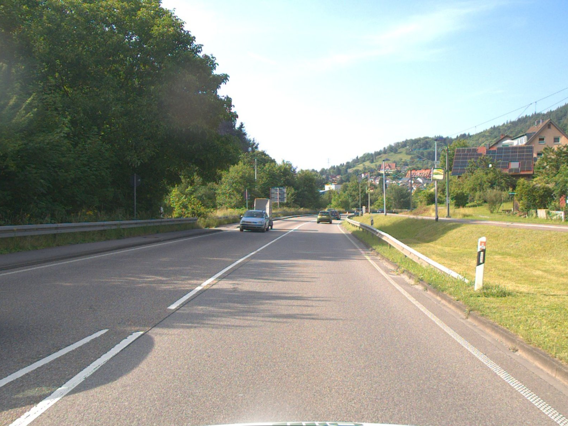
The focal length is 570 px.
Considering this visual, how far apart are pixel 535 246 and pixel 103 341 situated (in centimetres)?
1656

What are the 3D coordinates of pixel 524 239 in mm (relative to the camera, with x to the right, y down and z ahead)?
(8698, 925, 20703)

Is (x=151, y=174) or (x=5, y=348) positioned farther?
(x=151, y=174)

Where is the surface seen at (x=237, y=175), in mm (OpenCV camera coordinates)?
(-6077, -4662, 74469)

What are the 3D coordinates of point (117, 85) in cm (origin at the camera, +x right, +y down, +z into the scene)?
(-934, -683, 3211)

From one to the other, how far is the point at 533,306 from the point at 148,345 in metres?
5.62

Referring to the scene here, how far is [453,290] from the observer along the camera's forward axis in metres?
10.1

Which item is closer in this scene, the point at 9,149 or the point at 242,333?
the point at 242,333

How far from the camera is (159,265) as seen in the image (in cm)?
1551

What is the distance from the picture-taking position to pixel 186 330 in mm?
7207

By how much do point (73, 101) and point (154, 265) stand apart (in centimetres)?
1753

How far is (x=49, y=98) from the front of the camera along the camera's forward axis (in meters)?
25.8

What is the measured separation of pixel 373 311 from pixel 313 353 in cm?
304

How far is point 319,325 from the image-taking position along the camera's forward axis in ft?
25.8

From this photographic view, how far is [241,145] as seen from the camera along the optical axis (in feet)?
113

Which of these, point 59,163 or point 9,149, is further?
point 59,163

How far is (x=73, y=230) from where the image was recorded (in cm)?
2031

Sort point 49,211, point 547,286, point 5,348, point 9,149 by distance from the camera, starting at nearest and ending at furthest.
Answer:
point 5,348 < point 547,286 < point 9,149 < point 49,211

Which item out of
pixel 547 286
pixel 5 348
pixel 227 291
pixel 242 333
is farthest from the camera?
pixel 547 286

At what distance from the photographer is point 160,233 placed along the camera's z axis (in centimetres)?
3044

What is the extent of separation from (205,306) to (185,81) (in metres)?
21.1

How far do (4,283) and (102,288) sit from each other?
3624 millimetres

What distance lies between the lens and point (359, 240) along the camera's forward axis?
30.7 m
